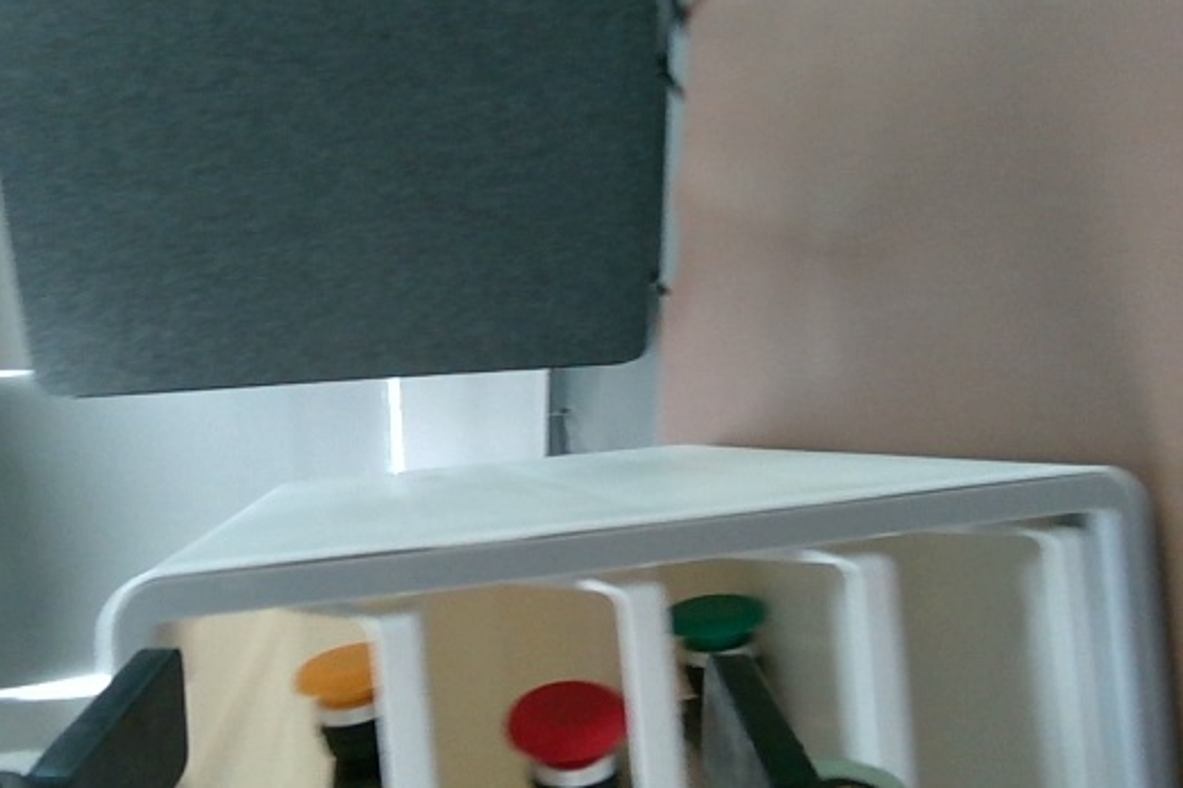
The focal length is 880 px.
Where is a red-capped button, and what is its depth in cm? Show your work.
Location: (566, 723)
Edges: (566, 682), (566, 768)
Size in the image = 768 - 682 = 86 px
Real size ~ 2.7 cm
Distance from the camera = focal length * real size / size in the image = 880 * 2.7 / 86 = 27.6 cm
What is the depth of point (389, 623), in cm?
22.3
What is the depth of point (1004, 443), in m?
0.321
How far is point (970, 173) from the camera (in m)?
0.332
